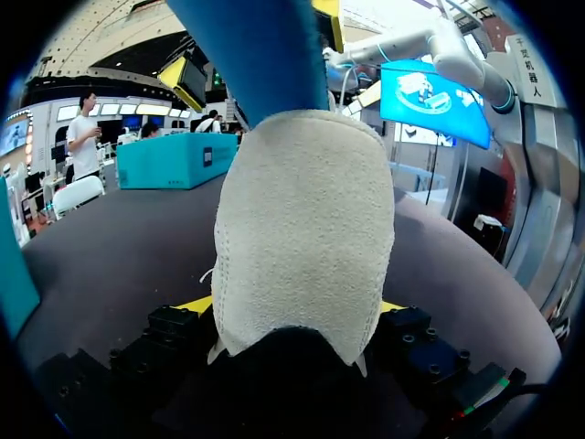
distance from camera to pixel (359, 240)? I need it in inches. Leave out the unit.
2.4
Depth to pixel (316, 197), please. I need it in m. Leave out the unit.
0.061
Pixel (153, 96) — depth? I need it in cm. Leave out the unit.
442.5
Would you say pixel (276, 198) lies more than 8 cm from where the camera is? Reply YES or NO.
NO.
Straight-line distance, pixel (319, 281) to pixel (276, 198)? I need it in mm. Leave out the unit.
30
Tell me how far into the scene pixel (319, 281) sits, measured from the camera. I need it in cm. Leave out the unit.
6.0
